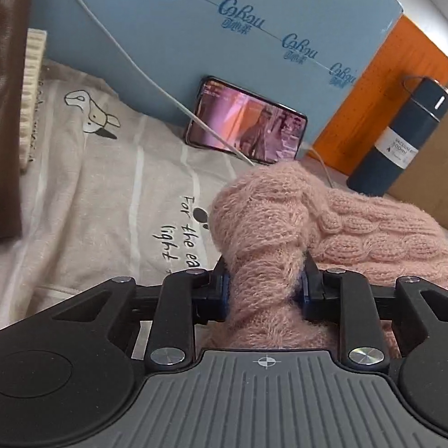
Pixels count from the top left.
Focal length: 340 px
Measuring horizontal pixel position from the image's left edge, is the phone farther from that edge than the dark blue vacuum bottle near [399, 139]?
no
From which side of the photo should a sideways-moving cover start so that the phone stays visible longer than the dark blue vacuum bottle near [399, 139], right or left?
right
